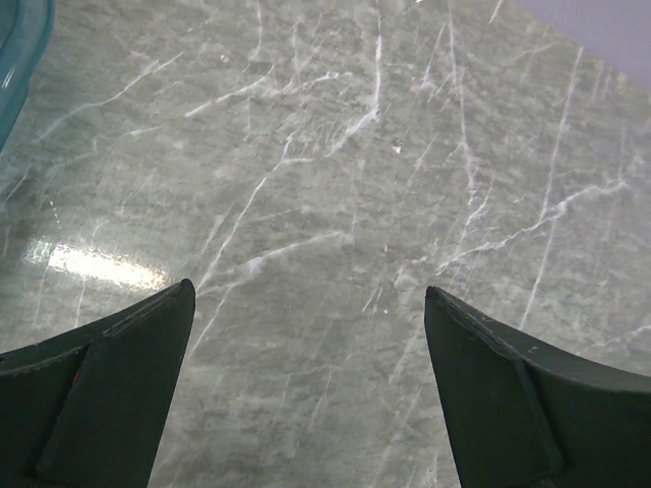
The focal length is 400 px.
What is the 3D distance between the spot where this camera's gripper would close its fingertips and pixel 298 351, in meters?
0.17

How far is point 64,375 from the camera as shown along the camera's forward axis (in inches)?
3.00

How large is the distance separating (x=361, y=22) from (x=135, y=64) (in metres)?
0.23

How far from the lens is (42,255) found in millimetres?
254

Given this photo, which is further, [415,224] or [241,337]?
[415,224]

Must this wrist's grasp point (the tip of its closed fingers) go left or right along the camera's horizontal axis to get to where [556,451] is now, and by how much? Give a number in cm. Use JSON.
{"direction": "right", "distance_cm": 4.5}

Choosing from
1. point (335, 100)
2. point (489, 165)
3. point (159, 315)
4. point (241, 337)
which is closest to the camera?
point (159, 315)

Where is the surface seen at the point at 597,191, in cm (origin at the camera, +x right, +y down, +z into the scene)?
(35.2, -7.1, 50.7)

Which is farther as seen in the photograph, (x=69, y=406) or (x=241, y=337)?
(x=241, y=337)

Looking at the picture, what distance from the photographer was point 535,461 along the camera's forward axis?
0.07 metres

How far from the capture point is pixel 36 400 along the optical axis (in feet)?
0.23

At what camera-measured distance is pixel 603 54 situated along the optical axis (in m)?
0.58

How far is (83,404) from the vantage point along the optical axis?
8.3 cm

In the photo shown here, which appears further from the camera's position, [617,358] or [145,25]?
[617,358]

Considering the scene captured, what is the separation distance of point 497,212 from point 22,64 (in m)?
0.41

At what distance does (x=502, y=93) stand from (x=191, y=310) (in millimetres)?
466

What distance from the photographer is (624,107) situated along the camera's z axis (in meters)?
0.58

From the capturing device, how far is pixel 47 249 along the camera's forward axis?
10.08 inches

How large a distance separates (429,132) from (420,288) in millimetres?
164

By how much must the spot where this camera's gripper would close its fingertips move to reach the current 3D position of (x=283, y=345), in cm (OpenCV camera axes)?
(-2.5, 5.7, 15.4)

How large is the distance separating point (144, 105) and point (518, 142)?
400 mm

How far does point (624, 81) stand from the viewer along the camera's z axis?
594mm

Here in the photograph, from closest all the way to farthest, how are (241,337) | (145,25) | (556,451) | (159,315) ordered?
(556,451) < (159,315) < (241,337) < (145,25)

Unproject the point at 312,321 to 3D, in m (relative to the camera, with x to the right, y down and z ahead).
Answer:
(-0.009, 0.060, 0.317)

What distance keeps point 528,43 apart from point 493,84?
0.11m

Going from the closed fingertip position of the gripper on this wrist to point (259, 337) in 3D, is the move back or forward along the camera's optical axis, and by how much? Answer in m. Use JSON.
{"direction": "forward", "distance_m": 0.149}

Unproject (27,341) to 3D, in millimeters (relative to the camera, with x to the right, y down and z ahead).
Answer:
(-182, 58, 242)
